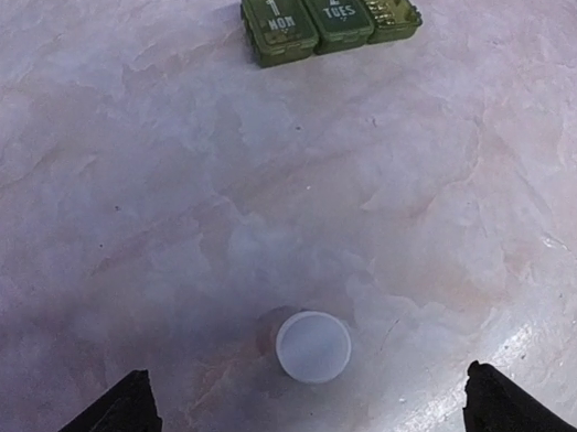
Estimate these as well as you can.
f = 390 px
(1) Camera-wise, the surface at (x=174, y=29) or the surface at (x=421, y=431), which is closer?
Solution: The surface at (x=421, y=431)
